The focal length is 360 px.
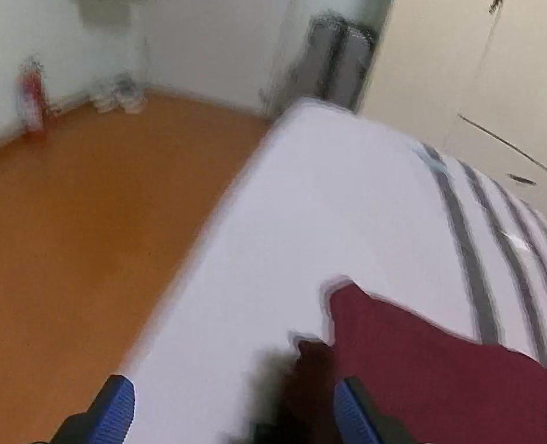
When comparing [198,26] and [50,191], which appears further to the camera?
[198,26]

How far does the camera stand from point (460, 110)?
4.057ft

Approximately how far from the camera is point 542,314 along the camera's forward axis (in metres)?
0.374

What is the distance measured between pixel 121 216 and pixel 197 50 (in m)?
1.266

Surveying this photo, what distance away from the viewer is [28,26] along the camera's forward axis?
108.2 centimetres

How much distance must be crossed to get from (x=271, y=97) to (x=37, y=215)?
138.3cm

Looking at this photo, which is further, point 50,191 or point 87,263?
point 50,191

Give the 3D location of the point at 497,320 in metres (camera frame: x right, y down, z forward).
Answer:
(0.253, 0.096, 0.332)

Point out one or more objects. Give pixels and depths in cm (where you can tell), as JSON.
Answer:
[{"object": "wardrobe", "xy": [537, 46]}, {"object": "maroon garment", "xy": [467, 398]}, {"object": "white bed", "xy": [304, 227], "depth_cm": 36.1}]

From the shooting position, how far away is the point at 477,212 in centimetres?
54.6

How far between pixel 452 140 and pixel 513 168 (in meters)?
0.318

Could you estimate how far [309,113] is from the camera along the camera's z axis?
68.3cm

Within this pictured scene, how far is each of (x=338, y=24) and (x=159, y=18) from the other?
42.96 inches

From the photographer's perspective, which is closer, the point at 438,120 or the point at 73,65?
the point at 438,120

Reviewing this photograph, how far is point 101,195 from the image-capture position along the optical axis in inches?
43.44

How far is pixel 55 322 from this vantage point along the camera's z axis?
0.693 meters

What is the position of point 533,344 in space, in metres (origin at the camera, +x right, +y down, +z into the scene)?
(0.310, 0.124, 0.319)

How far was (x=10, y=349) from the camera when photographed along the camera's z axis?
0.600 m
